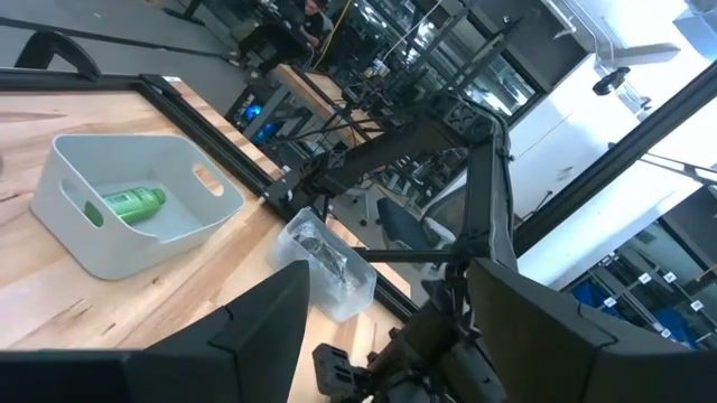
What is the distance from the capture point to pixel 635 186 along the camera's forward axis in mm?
3821

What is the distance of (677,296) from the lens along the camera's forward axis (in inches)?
163.24

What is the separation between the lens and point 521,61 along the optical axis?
13.764ft

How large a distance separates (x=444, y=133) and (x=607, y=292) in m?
4.918

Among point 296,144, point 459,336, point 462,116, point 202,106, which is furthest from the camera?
point 296,144

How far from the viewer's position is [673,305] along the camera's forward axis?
4.152m

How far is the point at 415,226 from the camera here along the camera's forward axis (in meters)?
2.576

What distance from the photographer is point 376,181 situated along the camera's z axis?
3208mm

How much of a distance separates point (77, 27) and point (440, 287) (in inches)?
124.25

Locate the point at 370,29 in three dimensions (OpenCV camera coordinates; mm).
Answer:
(106, -1984, 4087)

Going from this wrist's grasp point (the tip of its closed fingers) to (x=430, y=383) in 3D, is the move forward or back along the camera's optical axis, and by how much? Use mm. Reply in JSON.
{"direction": "forward", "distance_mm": 243}

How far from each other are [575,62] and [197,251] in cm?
473.2

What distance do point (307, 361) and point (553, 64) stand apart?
15.254ft

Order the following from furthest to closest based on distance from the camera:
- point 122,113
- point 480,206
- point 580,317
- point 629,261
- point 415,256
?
1. point 629,261
2. point 415,256
3. point 122,113
4. point 480,206
5. point 580,317

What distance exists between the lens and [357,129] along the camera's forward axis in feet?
6.339

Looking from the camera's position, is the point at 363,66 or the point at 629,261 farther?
the point at 629,261

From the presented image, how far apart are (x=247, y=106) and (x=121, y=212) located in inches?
89.17

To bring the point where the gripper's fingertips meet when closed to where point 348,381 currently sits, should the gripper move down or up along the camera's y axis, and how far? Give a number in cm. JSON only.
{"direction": "down", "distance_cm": 17.0}

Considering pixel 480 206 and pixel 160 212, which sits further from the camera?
pixel 160 212

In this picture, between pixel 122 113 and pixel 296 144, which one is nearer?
pixel 122 113

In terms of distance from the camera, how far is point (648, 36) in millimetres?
3295

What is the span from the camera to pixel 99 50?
242.1 centimetres

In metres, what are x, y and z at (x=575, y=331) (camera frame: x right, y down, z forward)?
(0.037, 0.022, 0.063)

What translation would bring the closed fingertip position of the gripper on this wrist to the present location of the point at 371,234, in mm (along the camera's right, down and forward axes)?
(88, 255, 3290)

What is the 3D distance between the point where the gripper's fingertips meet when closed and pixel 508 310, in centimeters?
3.6

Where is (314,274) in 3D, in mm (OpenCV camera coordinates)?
(-73, 109, 568)

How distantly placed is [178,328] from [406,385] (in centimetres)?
24.8
